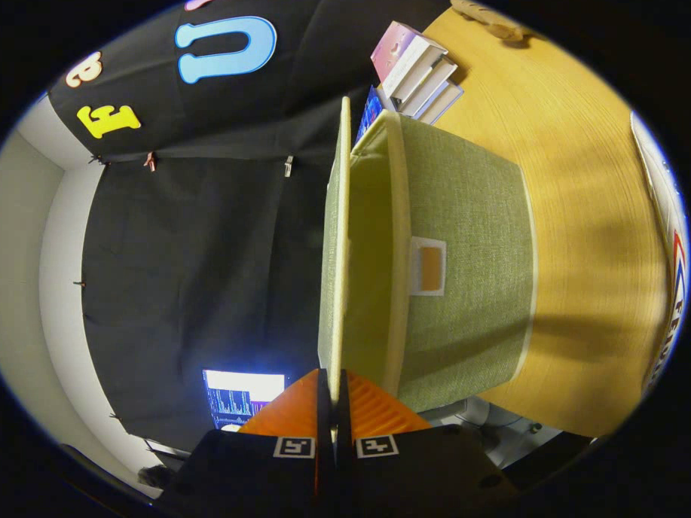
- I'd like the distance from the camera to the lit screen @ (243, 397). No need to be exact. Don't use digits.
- Thirty-one inches
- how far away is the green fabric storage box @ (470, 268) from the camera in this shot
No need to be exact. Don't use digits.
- Seven inches
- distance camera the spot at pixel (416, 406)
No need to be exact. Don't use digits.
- Six inches
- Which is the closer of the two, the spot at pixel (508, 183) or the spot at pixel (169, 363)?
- The spot at pixel (508, 183)
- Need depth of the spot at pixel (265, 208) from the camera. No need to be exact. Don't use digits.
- Forty inches
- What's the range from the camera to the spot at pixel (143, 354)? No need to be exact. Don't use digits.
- Thirty-one inches
